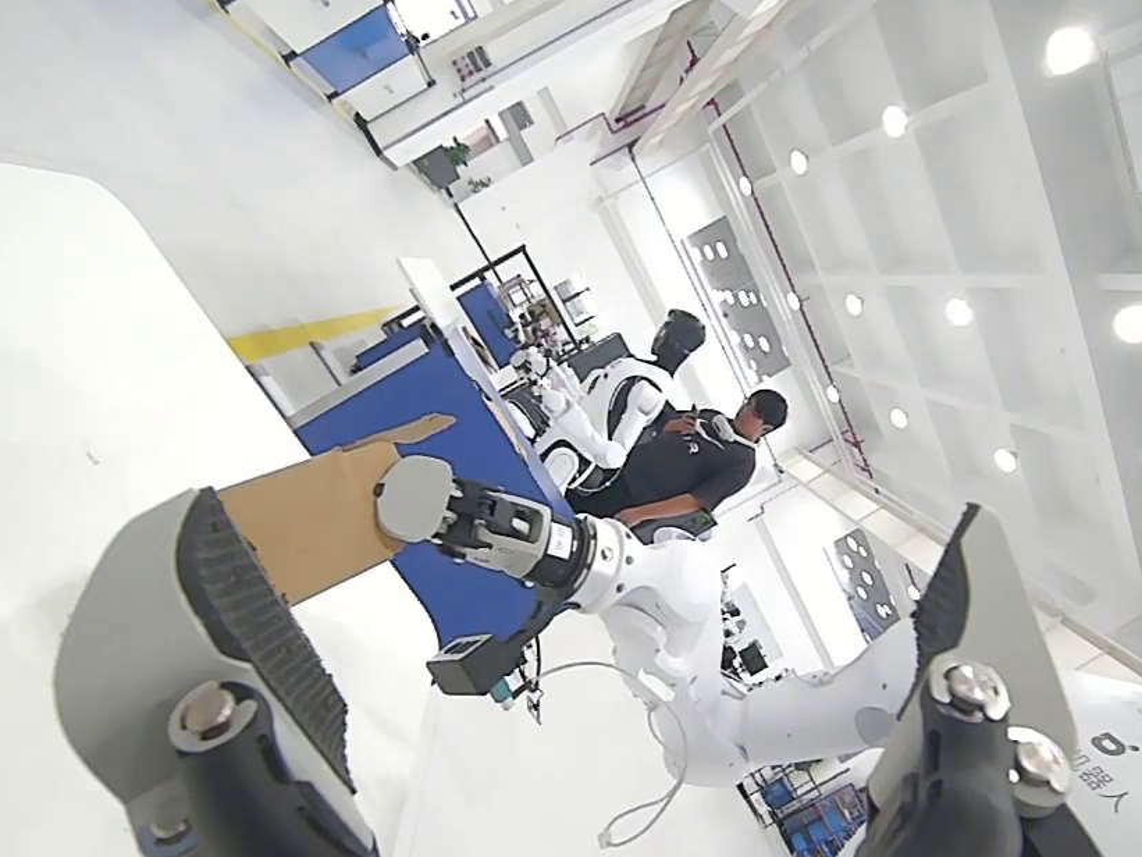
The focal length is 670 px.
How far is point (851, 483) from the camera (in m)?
6.827
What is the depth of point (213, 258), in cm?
242.3
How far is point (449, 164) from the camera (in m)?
6.173
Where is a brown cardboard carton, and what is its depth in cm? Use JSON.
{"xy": [309, 526], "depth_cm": 42.5}
